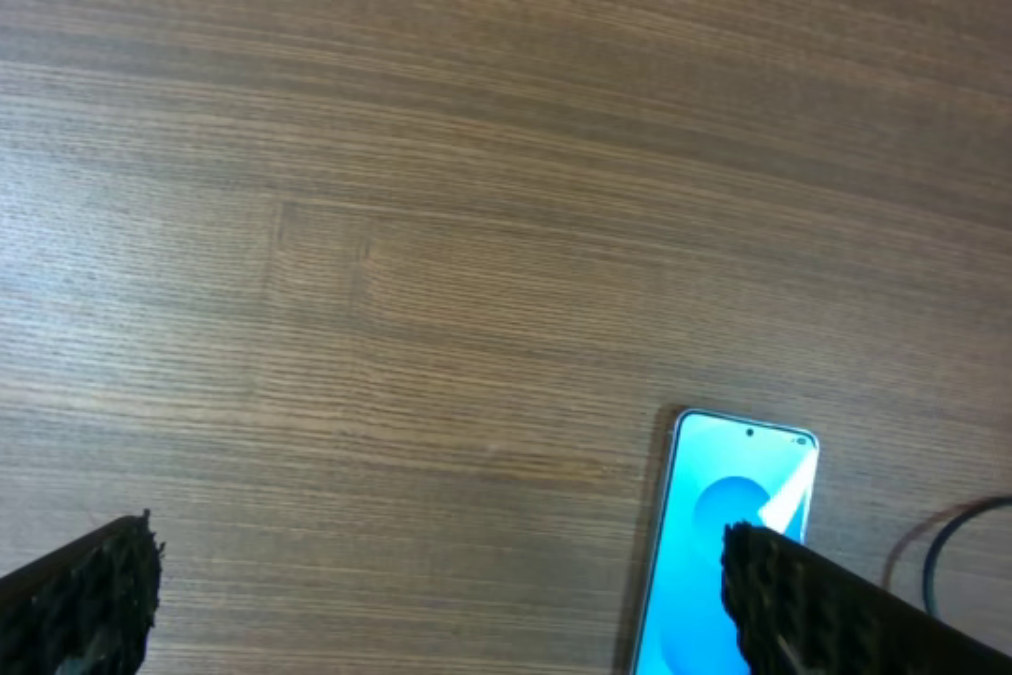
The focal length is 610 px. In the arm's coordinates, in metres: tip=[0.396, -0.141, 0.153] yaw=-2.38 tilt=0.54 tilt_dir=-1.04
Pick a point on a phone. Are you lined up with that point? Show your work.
Phone: pixel (741, 469)
Spot straight below the gripper: (397, 444)
Gap right in the image ≈ 0.155 m
Gap up in the image ≈ -0.011 m
Image right, in the arm's axes = (cos(yaw), sin(yaw)) = (cos(-2.38), sin(-2.38)) = (-0.724, -0.690)
Image up, in the arm's axes = (-sin(yaw), cos(yaw)) = (0.690, -0.724)
Move = gap right × image right + gap up × image up = 0.155 × (-0.724, -0.690) + (-0.011) × (0.690, -0.724) = (-0.120, -0.099) m
Target = tip + move = (0.396, -0.141) + (-0.120, -0.099) = (0.276, -0.240) m
Distance to move = √((-0.120)² + (-0.099)²) = 0.156 m
Lined up (within 0.02 m)? 0.156 ≥ 0.02, so no
